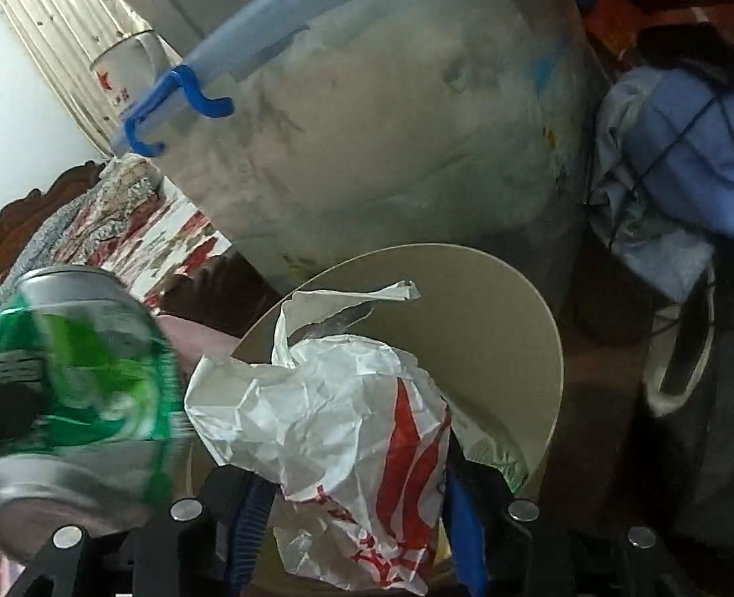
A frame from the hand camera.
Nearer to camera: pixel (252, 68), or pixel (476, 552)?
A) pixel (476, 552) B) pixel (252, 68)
A
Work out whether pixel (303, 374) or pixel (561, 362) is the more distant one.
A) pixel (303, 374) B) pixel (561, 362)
B
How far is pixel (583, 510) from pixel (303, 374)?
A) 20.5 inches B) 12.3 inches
B
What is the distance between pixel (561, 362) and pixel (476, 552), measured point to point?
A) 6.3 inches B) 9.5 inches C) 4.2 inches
C
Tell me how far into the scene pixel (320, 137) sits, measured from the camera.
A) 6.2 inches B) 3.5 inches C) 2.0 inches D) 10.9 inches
D
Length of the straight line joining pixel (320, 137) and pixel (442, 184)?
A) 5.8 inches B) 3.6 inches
B
